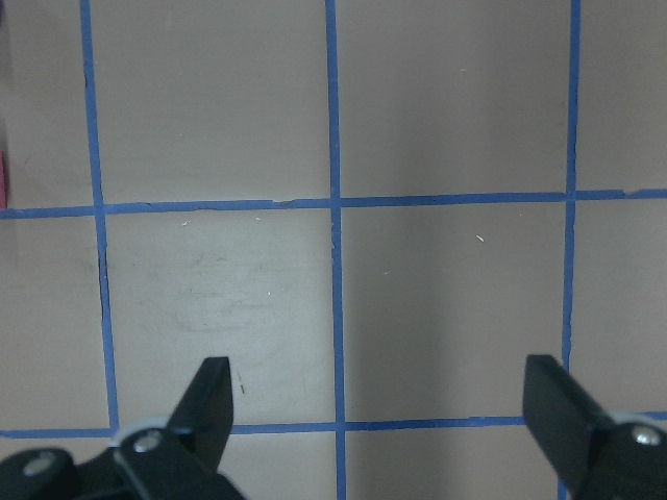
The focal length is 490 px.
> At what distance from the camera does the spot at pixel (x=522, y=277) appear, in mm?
505 millimetres, roughly.
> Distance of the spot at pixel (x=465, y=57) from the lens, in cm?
I'd say 48.1 centimetres.
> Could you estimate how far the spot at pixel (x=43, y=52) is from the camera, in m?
Roughly 0.476 metres from the viewpoint.
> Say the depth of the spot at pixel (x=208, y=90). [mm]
482 millimetres.
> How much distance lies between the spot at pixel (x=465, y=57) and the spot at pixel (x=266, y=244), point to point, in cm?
roughly 27.2 centimetres
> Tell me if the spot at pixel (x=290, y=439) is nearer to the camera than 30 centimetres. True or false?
false
